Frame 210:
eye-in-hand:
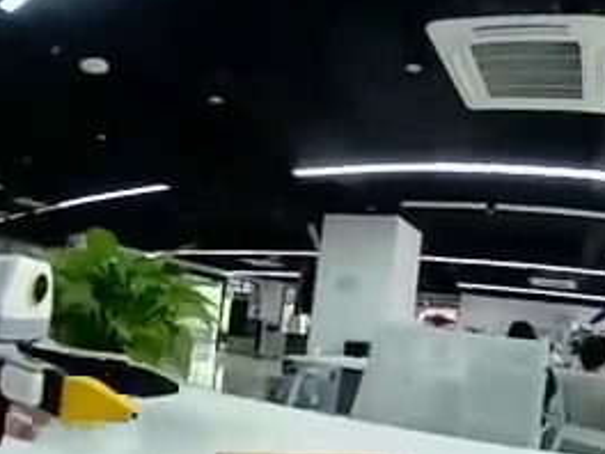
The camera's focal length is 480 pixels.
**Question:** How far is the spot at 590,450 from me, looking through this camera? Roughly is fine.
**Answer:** about 6 ft

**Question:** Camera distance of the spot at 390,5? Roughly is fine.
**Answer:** about 8 ft

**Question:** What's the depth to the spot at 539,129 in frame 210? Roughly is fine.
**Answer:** about 11 ft

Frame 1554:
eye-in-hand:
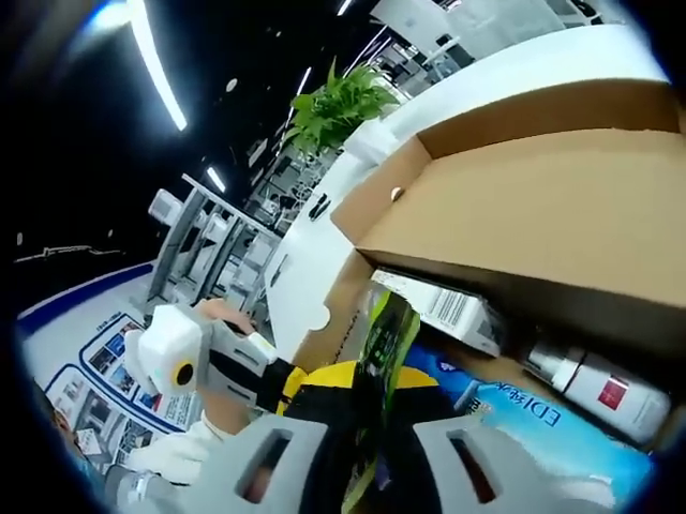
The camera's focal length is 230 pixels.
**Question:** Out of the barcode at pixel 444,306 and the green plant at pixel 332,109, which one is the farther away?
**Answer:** the green plant

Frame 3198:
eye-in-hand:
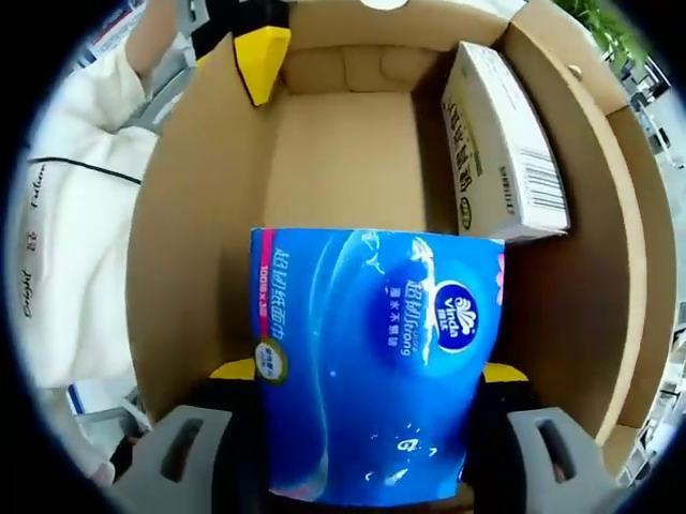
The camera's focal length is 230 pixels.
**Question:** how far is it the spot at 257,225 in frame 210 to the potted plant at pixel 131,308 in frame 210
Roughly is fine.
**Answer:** about 16 ft

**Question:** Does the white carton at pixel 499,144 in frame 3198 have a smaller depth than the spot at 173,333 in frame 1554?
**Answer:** yes

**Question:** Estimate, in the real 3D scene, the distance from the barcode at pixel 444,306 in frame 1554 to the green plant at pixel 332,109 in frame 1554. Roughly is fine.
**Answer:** about 2 ft

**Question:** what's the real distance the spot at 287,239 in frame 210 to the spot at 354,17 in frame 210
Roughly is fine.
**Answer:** about 11 ft

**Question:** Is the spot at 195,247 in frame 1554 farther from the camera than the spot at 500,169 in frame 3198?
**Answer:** yes

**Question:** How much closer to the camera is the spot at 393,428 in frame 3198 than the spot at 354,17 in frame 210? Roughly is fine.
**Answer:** 8 ft

